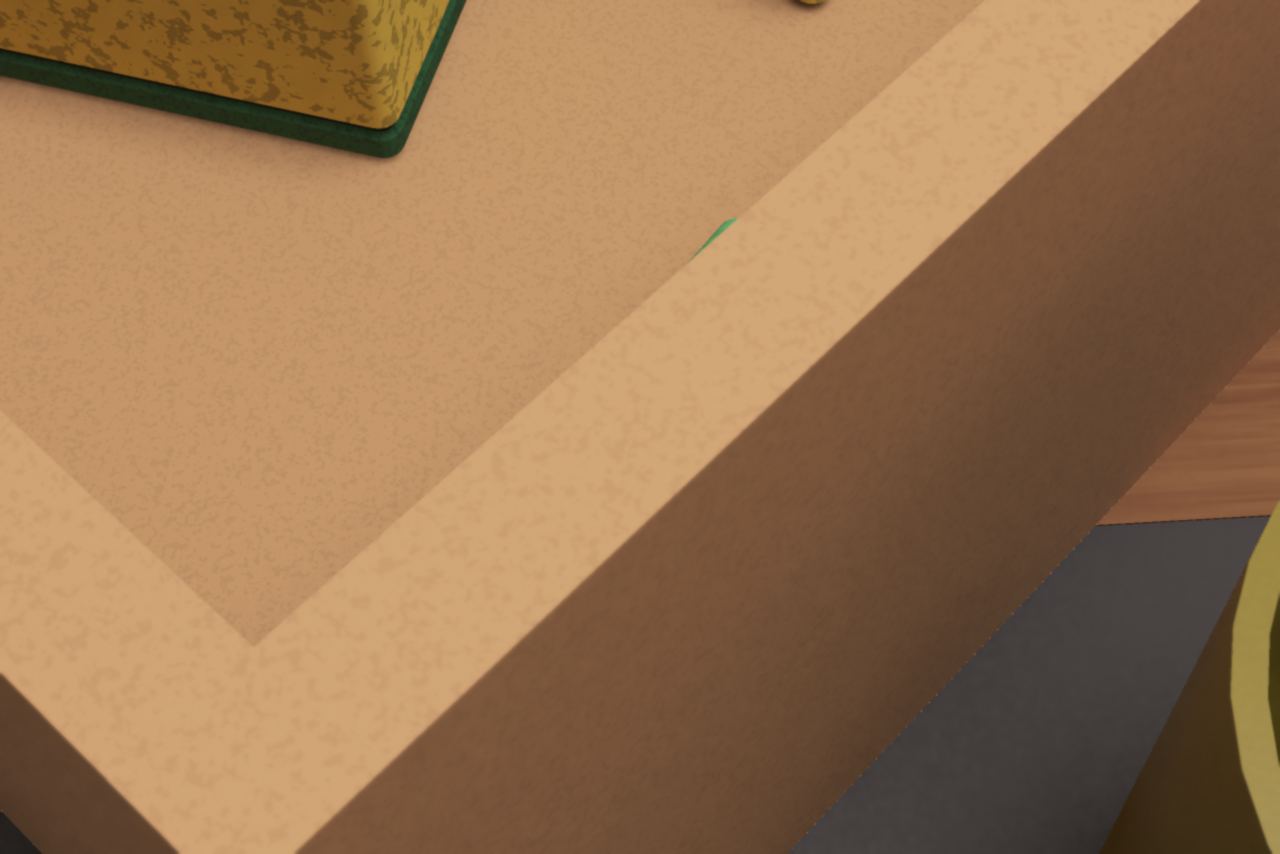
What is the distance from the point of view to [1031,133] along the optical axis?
0.563 feet

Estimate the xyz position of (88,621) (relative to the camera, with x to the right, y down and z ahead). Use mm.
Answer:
(-39, 14, 150)

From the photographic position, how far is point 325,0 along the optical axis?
0.29m

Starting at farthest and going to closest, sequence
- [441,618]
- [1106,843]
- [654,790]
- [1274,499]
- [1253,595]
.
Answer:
[1274,499]
[1106,843]
[654,790]
[1253,595]
[441,618]

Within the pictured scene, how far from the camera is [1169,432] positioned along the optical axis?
28.9cm

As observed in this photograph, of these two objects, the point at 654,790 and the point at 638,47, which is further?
the point at 638,47

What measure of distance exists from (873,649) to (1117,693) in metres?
0.06

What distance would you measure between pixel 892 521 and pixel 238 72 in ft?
0.48

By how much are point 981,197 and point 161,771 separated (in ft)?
0.25

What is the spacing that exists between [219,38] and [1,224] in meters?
0.04

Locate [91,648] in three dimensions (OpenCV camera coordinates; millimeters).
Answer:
(-39, 16, 148)

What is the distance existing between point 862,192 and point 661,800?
0.219 feet

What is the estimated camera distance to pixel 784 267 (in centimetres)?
16.5

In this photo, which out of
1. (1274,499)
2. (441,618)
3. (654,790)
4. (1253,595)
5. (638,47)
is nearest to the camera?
(441,618)

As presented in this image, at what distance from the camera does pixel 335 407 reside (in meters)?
0.30

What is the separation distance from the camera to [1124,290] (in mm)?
220

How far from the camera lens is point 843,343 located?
6.40 inches

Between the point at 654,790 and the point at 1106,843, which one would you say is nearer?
the point at 654,790

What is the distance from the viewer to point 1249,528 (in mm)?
289

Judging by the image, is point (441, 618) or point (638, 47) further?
point (638, 47)

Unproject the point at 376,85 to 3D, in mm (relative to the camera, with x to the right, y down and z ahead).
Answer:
(-38, -49, 304)

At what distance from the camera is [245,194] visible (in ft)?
1.04

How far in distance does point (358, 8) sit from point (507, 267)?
0.04 meters
